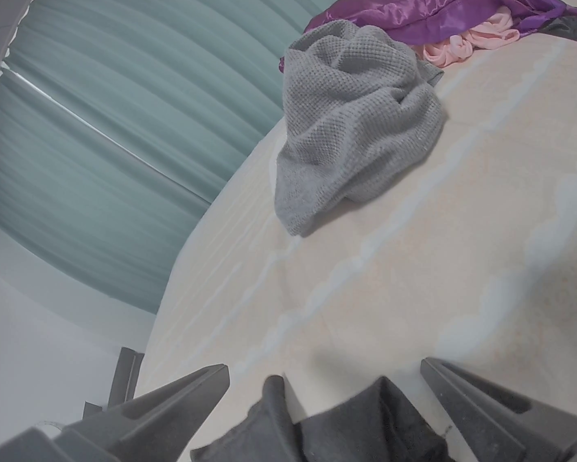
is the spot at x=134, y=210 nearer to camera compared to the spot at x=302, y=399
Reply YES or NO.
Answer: NO
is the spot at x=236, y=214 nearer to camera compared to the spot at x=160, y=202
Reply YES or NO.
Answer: YES
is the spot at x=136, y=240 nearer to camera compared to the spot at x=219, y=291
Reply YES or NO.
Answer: NO
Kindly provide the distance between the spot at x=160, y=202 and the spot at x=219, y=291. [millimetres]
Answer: The distance separating the spot at x=160, y=202 and the spot at x=219, y=291 is roughly 1462 millimeters.
